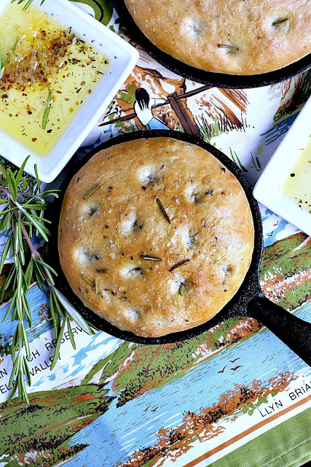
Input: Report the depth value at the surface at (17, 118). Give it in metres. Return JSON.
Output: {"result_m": 0.537}
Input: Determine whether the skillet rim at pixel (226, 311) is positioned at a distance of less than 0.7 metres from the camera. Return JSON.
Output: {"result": true}
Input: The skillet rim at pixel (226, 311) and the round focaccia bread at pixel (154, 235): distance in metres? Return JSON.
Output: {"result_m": 0.089}
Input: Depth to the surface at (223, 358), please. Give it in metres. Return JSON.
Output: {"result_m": 0.572}
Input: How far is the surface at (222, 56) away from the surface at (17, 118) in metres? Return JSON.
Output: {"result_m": 0.167}
